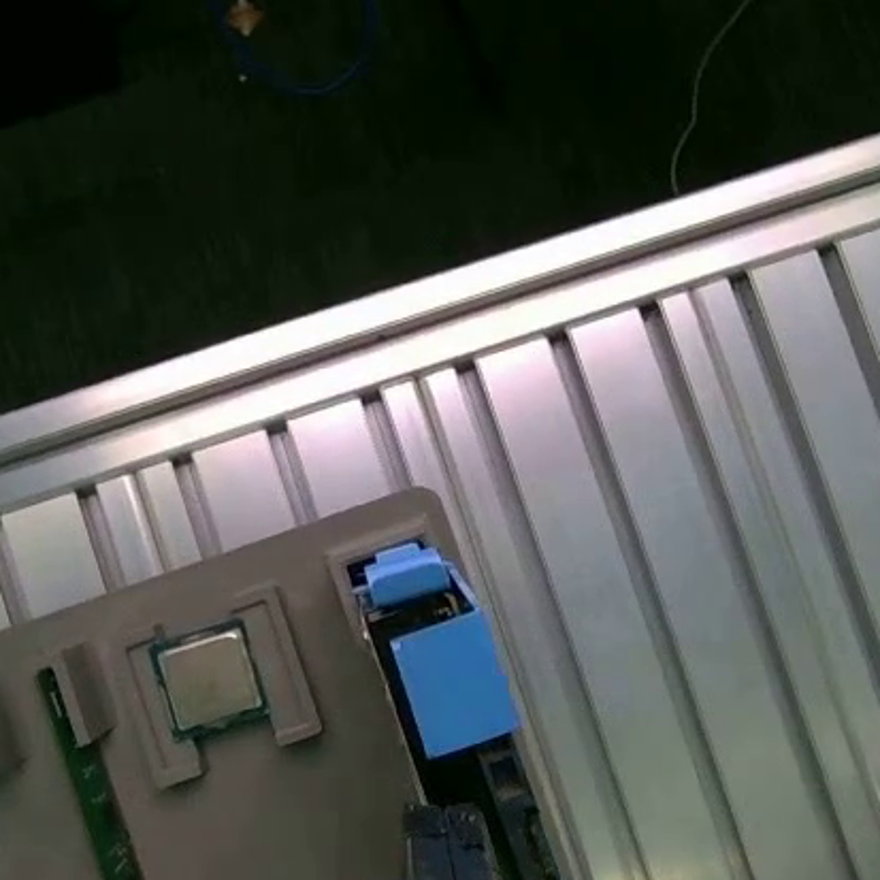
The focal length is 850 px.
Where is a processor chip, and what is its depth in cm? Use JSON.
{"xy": [203, 682], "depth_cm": 31.0}
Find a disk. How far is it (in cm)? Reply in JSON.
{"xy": [444, 674], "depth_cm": 17.4}
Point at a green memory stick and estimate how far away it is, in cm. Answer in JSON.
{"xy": [94, 815], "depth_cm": 30.0}
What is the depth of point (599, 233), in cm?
34.4
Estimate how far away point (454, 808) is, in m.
0.173
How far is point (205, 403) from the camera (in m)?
0.338
